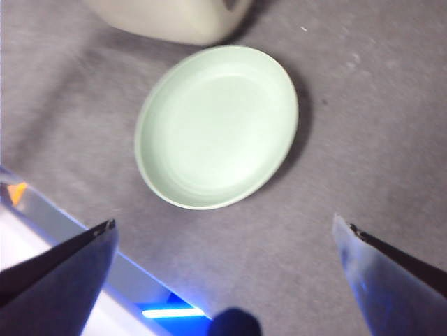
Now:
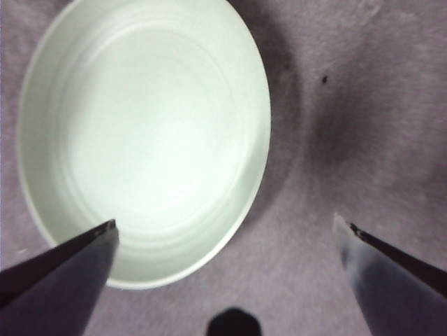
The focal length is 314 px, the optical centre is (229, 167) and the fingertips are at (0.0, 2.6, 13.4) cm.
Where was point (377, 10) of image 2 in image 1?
[353, 71]
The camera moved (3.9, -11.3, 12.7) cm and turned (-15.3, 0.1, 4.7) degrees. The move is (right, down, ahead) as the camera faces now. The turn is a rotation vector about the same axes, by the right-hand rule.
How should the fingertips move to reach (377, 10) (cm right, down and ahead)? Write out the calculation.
Same point in image 1: (353, 71)
Lens distortion: small
Without the rotation = (353, 71) rotated by (15.3, -0.1, -4.7) degrees = (356, -43)
Parallax in y = -43 - 10 = -53 px
Pixels from centre = -43 - 167 = -210 px
Depth = (focal length * move down - pixels from centre * move ahead) / parallax = (314 * (-11.3) - (-210) * 12.7) / (-53) = (-3548.2 - (-2667)) / (-53) = -881.2 / (-53) = 16.6 cm
Right of the camera = (x - centre x) * depth / focal length = (377 - 229) * 16.6 / 314 = 7.8 cm
Down from the camera = (y - centre y) * depth / focal length = (10 - 167) * 16.6 / 314 = -8.3 cm
From the fingertips = (right, down, depth) - fingertips = (7.8, -8.3, 16.6) - (0.0, 2.6, 13.4) = (7.8, -10.9, 3.2) cm
Would closing now pinch that exact spot? no
